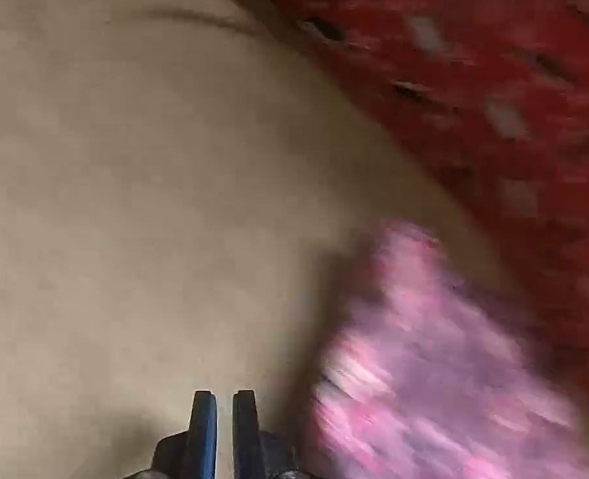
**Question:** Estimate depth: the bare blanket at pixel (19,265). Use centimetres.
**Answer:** about 12.5 cm

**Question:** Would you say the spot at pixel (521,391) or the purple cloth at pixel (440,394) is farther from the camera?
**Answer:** the spot at pixel (521,391)

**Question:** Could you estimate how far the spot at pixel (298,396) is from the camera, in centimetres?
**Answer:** about 16.9 cm

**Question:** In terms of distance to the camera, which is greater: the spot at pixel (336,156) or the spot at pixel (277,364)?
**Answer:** the spot at pixel (336,156)

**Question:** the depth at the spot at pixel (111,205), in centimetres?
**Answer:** about 15.5 cm

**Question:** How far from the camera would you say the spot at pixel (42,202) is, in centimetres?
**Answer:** about 13.9 cm

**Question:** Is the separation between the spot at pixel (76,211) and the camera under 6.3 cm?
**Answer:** no

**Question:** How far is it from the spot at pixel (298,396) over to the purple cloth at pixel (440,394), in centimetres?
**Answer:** about 8.6 cm

